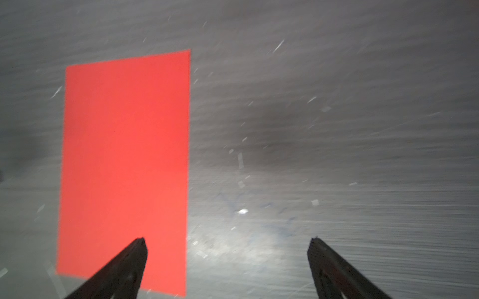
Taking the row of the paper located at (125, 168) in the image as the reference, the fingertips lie below it.
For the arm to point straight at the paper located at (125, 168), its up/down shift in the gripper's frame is 3.8 centimeters down.
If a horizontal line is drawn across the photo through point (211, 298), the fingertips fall above it.
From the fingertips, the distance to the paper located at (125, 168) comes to 20.6 centimeters.
